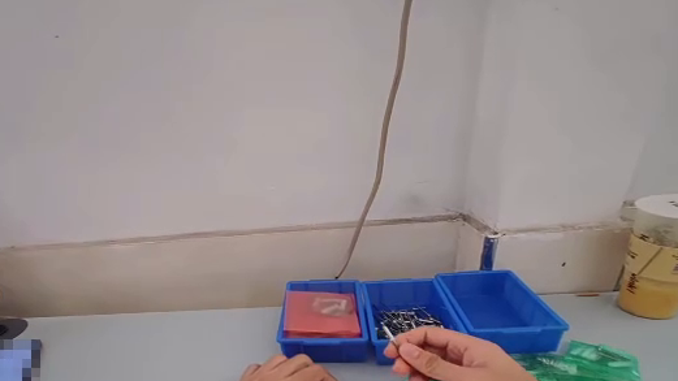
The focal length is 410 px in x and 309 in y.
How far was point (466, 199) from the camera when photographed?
60.3 centimetres

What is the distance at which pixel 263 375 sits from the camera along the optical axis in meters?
0.337

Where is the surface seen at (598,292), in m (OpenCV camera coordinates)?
(0.343, 0.184, 0.572)

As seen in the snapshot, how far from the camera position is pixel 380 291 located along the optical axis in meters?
0.537

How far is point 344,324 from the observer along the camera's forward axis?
16.77 inches

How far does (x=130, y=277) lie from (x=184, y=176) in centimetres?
24.1

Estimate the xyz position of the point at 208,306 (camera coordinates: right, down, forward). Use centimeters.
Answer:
(-21.7, 25.5, 63.1)

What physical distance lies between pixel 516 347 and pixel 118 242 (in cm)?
56.9

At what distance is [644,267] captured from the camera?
48.7 cm

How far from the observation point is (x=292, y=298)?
0.492 m

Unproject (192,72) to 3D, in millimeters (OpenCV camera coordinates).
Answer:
(-216, -223, 631)

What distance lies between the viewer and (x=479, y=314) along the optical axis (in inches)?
20.36

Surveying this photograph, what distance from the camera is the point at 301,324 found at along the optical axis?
42.5 centimetres

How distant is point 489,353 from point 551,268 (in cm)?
29.1

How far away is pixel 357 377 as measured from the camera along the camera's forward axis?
40.5cm

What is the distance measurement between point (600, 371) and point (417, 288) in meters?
0.218

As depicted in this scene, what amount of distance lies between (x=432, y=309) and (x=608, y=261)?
0.782 feet
